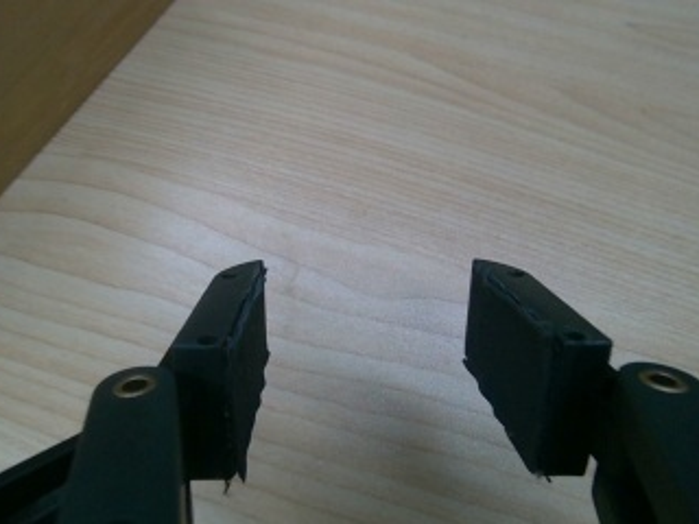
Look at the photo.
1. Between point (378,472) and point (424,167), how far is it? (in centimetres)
10.3 centimetres
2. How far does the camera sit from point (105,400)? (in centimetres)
6.1 centimetres
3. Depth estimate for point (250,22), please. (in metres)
0.209 metres
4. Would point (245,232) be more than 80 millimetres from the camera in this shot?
Yep
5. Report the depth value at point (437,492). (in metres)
0.117 metres
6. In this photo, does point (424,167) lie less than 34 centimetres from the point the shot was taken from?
Yep
